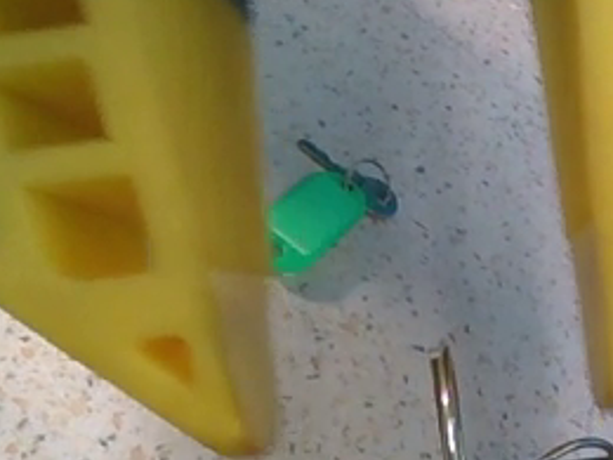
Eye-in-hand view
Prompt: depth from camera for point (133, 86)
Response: about 8.8cm

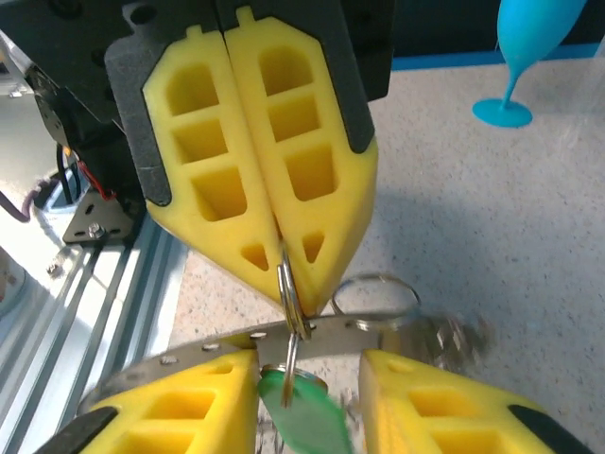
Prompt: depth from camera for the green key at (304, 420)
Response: about 9.3cm

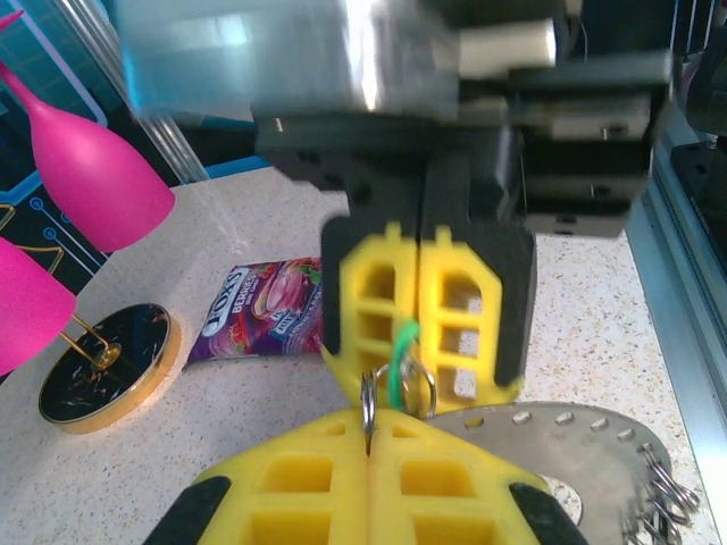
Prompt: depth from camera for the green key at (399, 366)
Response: about 10.9cm

